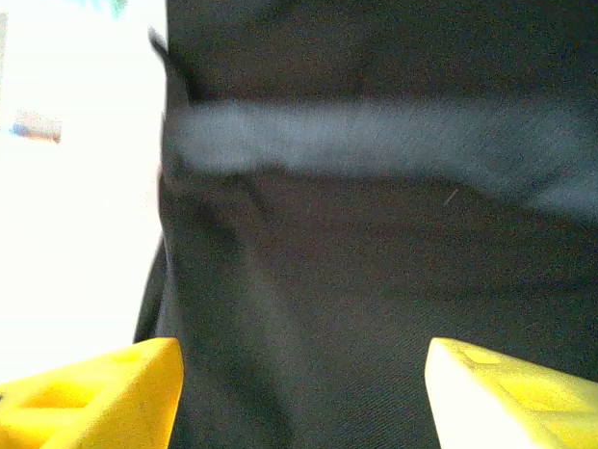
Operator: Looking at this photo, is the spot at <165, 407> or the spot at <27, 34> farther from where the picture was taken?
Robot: spot at <27, 34>
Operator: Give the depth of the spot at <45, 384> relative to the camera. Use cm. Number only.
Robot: 6.9
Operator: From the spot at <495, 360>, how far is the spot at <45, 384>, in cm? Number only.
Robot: 8.7
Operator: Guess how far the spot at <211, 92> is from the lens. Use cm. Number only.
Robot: 20.1
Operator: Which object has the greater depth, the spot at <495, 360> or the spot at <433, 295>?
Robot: spot at <433, 295>
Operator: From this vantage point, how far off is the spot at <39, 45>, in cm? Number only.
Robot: 45.4
